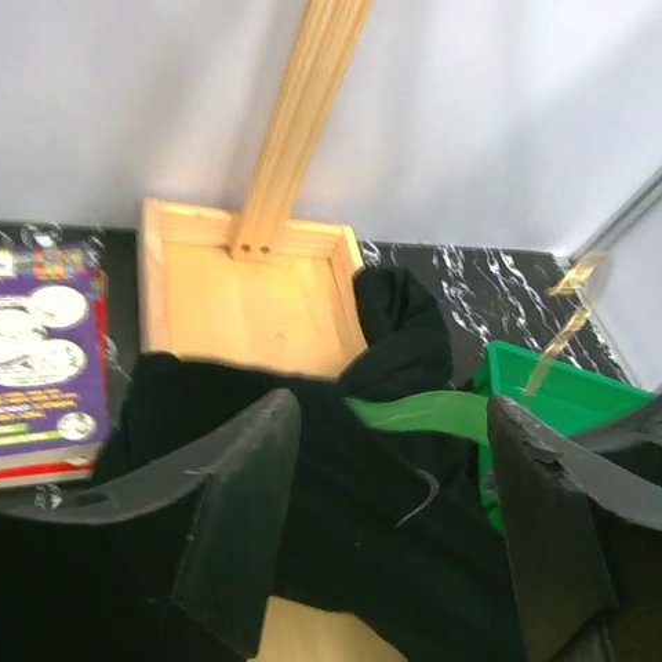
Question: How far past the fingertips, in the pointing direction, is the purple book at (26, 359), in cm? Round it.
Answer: I'd say 17 centimeters.

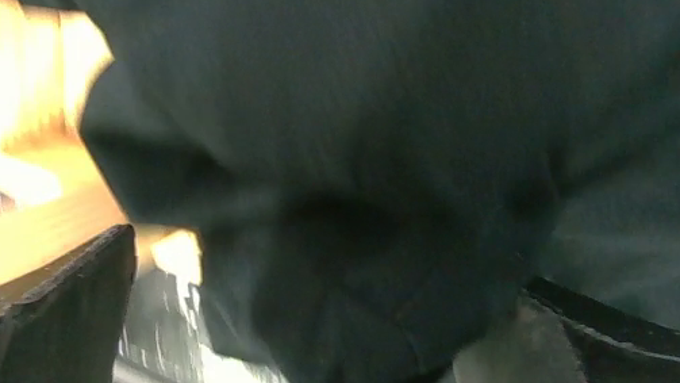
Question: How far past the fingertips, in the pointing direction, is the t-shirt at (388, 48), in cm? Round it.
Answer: I'd say 2 centimeters.

